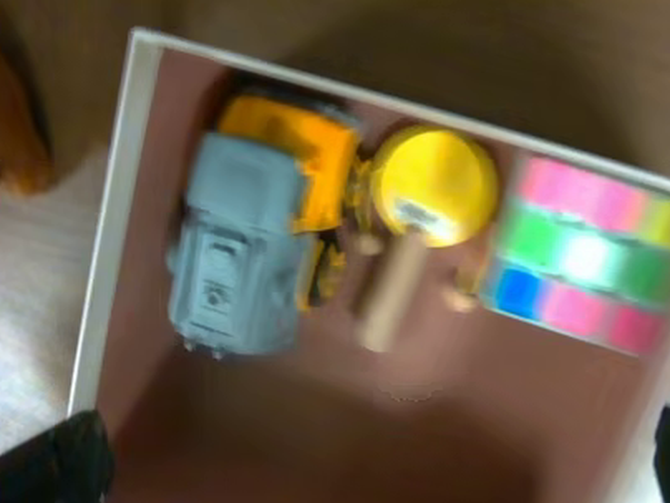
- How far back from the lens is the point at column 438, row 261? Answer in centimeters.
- ~24.8 centimeters
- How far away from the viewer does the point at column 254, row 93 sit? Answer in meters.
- ~0.219 meters
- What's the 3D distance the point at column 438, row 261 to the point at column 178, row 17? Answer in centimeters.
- ~17.1 centimeters
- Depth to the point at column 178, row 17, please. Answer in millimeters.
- ~262 millimeters
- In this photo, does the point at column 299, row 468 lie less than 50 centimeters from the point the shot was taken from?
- yes
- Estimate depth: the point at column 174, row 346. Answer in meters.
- ~0.286 meters
